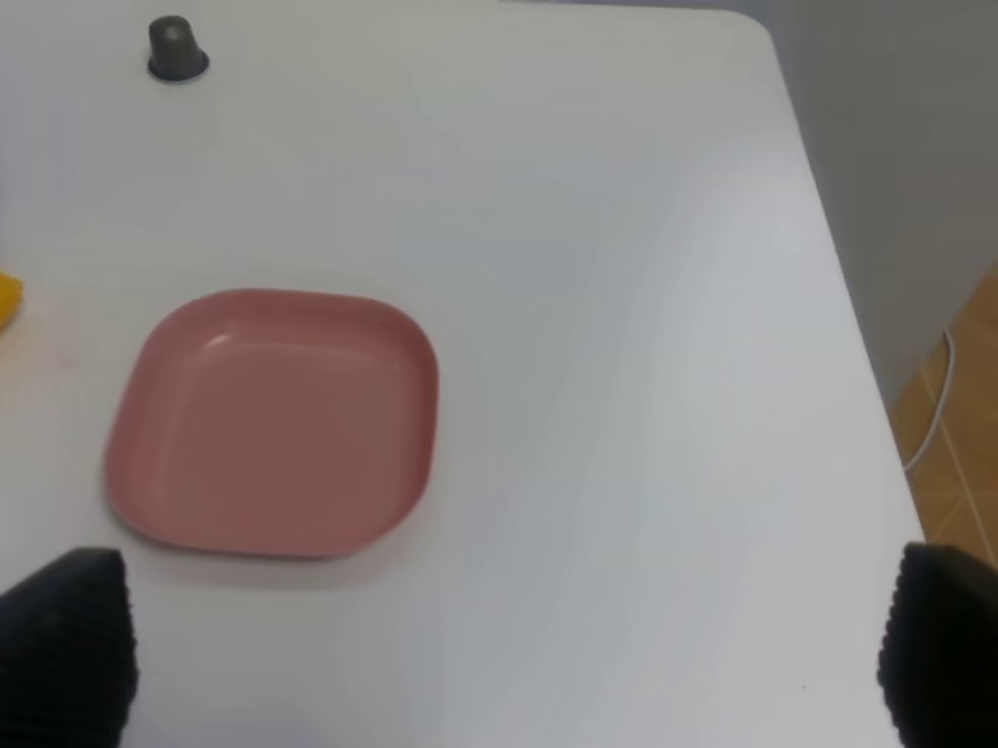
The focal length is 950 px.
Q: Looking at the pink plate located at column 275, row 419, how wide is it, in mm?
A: 135mm
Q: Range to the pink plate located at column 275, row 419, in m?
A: 0.43m
